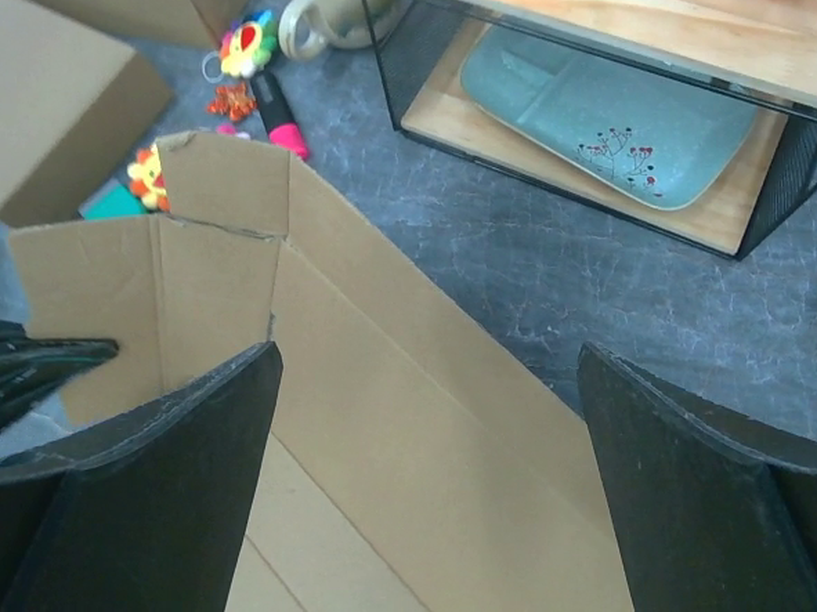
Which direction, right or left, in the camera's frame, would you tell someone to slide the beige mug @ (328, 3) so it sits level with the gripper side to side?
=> right
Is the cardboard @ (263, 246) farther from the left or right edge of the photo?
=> right
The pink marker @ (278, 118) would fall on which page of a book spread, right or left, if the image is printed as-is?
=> left
